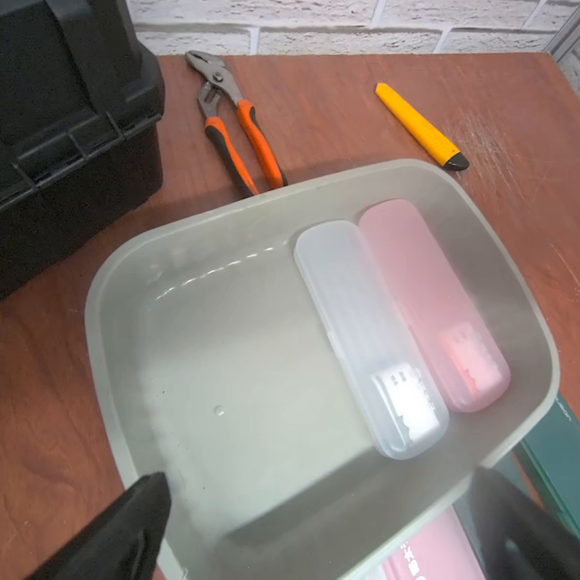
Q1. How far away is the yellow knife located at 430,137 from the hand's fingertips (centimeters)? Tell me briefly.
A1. From the end effector fingertips to the yellow knife located at 430,137 it is 43.1 centimeters.

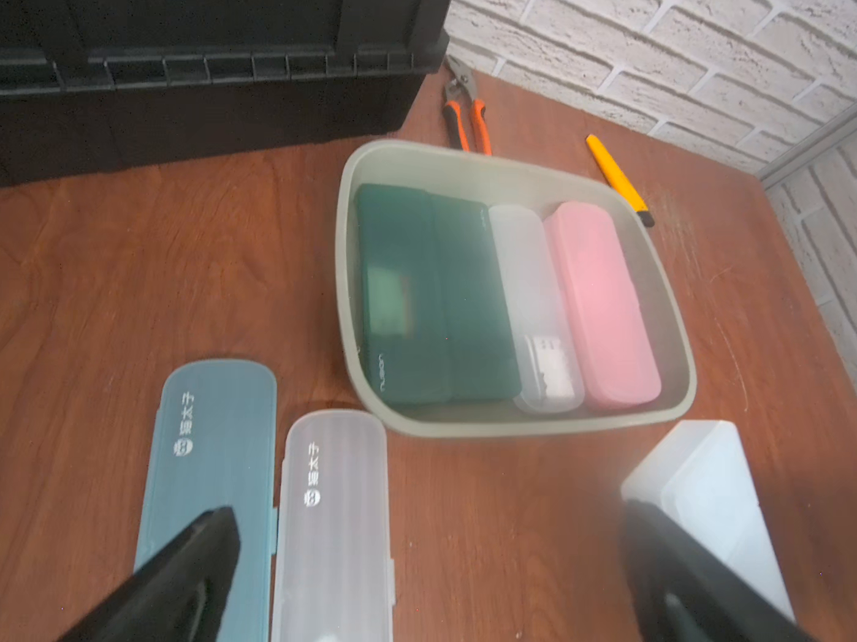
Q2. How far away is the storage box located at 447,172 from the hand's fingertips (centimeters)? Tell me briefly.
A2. From the end effector fingertips to the storage box located at 447,172 it is 36.6 centimeters.

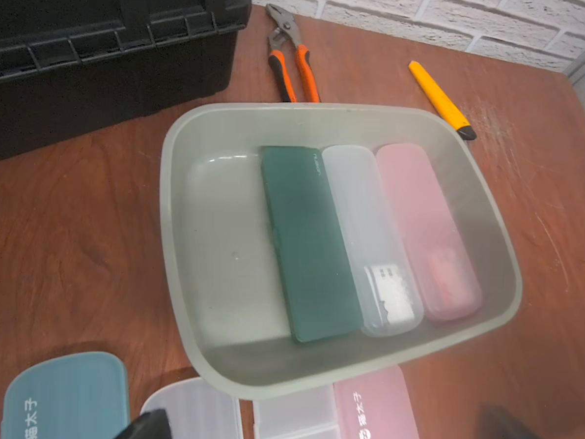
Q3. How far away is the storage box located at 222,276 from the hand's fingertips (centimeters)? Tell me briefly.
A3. From the end effector fingertips to the storage box located at 222,276 it is 24.6 centimeters.

